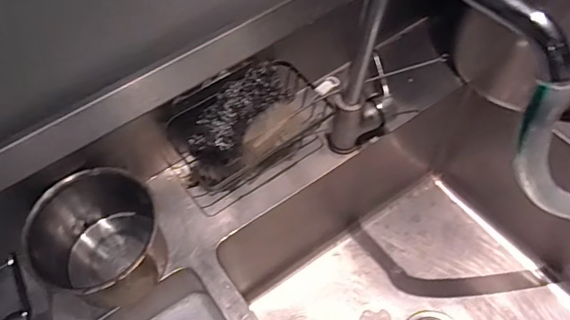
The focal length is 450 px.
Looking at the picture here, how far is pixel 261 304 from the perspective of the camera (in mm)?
826

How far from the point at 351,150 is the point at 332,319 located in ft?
1.11

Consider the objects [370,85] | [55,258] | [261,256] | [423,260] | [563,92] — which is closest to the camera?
[563,92]

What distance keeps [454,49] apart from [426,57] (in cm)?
4.4

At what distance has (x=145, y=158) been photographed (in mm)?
602

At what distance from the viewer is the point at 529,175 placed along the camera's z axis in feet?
1.47

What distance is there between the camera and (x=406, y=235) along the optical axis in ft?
3.05

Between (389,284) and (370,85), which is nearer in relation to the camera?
(370,85)

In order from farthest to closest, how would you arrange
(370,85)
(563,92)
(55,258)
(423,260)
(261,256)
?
(423,260), (261,256), (370,85), (55,258), (563,92)

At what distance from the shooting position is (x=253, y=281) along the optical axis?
2.666ft

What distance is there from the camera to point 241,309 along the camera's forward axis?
0.54 metres

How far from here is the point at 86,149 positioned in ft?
1.79

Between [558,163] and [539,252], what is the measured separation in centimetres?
26.3

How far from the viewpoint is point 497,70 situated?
71.6 centimetres

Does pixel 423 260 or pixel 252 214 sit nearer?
pixel 252 214

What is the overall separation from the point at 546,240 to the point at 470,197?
15.3 cm

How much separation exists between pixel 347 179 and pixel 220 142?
1.391 feet

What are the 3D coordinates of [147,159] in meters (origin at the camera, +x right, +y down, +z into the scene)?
(-0.189, -0.001, 0.603)

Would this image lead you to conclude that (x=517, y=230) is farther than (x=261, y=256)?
Yes

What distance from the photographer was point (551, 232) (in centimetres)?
84.9

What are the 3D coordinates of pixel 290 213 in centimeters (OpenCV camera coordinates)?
(1.0, 10.1, 84.7)

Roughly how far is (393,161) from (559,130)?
330 millimetres

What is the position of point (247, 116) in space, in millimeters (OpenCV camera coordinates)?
(-49, -57, 586)
